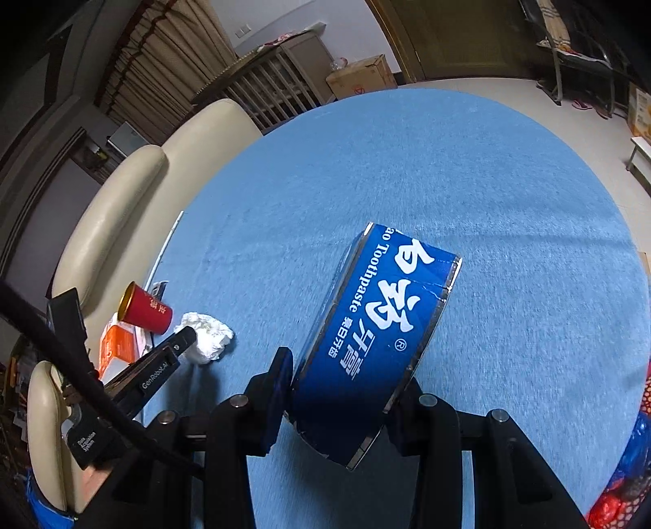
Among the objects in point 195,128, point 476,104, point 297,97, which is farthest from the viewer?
point 297,97

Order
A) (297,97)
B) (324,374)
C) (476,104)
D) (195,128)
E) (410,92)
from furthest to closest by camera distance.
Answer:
(297,97)
(195,128)
(410,92)
(476,104)
(324,374)

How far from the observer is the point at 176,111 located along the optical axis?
7.566ft

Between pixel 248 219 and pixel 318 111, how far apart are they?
1.109ft

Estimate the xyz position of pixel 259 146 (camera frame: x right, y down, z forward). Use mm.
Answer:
(-172, -345, 531)

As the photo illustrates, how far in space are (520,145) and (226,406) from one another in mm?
345

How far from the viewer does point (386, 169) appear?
26.5 cm

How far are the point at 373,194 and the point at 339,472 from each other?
0.855 feet

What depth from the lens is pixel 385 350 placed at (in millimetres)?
81

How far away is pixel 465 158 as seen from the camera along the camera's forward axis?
0.714 ft

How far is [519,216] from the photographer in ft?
0.531

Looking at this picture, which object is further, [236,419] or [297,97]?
[297,97]

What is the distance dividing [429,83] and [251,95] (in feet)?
5.045

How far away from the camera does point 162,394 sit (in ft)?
0.921

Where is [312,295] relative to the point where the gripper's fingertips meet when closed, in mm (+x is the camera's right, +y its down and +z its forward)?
(-17, -29, 100)

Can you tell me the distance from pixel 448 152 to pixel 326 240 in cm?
17.5

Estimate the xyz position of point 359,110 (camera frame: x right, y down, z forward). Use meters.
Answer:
(0.057, -0.332, 0.385)

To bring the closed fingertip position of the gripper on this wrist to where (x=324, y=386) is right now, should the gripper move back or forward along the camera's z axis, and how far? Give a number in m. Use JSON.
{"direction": "back", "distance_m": 0.041}

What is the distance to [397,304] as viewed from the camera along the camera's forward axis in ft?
0.269

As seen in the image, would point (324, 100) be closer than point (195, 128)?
No

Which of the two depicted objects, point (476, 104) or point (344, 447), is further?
point (476, 104)

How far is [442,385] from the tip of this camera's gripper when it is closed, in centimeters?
8.0

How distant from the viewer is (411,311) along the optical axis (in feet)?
0.263

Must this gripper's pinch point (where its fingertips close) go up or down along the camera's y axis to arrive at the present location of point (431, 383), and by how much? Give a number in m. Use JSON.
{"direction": "down", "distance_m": 0.028}

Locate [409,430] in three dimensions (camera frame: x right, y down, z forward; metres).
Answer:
(0.025, 0.045, 0.066)

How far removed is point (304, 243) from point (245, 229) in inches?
5.16

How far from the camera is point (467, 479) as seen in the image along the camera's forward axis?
102mm
